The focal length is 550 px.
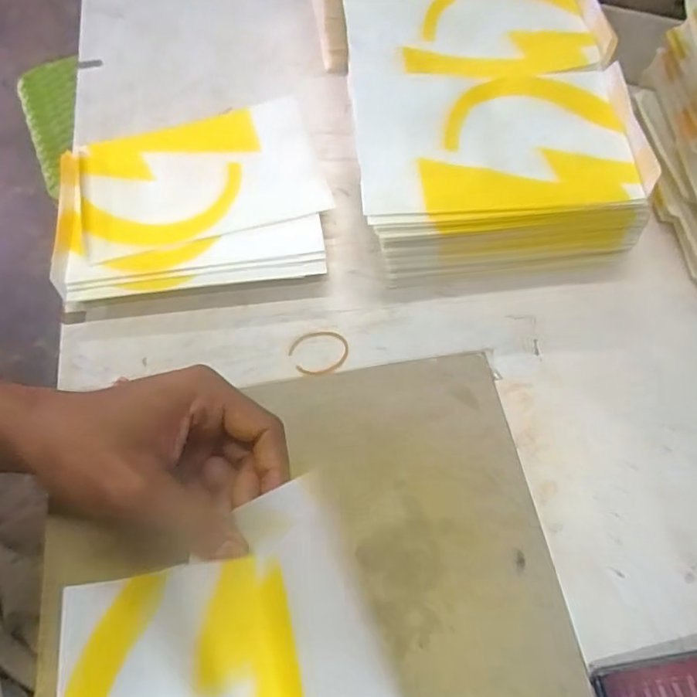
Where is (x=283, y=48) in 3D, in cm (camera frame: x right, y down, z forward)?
(-6.1, -28.5, 52.6)

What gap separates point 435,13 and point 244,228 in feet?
0.76

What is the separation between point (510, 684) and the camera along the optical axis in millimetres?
289

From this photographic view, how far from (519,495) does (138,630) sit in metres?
0.22

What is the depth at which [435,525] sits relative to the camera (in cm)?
32.5

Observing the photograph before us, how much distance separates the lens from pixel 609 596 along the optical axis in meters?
0.31

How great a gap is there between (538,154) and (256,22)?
34.8 centimetres

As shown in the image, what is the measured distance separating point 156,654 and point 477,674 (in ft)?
0.54

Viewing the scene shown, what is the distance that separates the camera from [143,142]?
1.396 feet

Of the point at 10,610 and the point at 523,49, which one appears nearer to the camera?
the point at 10,610

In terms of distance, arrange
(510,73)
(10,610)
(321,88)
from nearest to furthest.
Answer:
(10,610), (510,73), (321,88)

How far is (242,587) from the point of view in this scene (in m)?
0.24

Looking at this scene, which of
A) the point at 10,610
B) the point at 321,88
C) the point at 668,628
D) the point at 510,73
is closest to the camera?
the point at 668,628

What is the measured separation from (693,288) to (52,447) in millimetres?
419

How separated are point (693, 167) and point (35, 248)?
1300mm

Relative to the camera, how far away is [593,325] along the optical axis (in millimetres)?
391

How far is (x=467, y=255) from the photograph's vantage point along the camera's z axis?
14.81 inches

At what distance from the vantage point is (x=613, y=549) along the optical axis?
324 mm

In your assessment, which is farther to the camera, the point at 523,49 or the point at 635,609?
the point at 523,49

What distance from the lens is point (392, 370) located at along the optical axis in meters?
0.37

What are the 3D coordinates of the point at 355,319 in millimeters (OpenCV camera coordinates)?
(5, -20, 391)

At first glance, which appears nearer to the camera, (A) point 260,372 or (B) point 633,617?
(B) point 633,617

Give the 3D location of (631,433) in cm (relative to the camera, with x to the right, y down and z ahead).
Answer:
(18.1, 5.5, 35.5)
